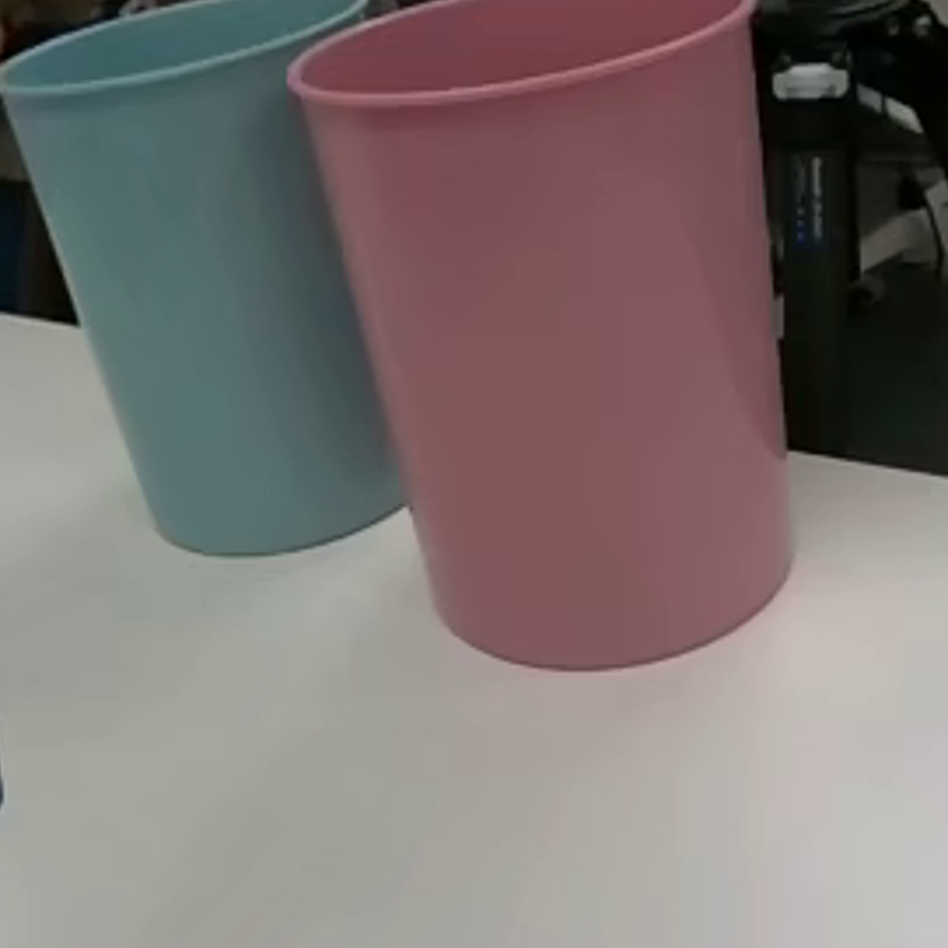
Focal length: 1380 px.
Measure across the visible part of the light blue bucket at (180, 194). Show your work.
Actual span ≈ 25.3 cm
Edges: (175, 9), (248, 554)
Span in the image = √((248 - 175)² + (554 - 9)²) = 550 px
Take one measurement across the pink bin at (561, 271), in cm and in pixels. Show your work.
Actual span ≈ 14.0 cm
Edges: (373, 358), (769, 292)
Span in the image = √((769 - 373)² + (358 - 292)²) = 401 px
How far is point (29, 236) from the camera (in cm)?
155.2
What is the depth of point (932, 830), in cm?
39.9
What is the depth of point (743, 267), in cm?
46.6
